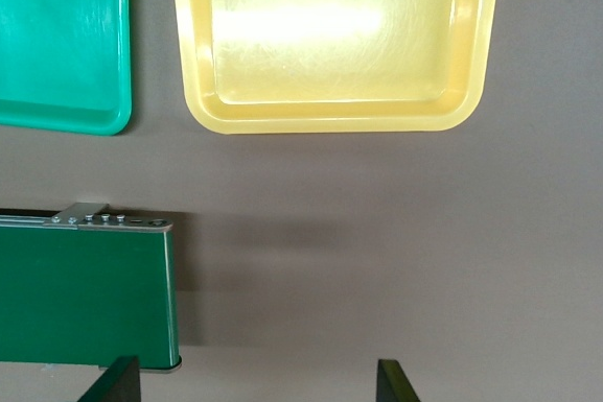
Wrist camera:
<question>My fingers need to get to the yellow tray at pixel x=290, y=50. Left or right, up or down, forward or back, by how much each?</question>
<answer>Travel 14 millimeters right, 192 millimeters up and 231 millimeters forward.</answer>
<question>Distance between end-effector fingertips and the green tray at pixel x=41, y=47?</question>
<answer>roughly 377 millimeters</answer>
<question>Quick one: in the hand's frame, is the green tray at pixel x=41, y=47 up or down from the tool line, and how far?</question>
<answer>The gripper's vertical error to the green tray at pixel x=41, y=47, expressed in its own frame, is 197 millimeters up.</answer>
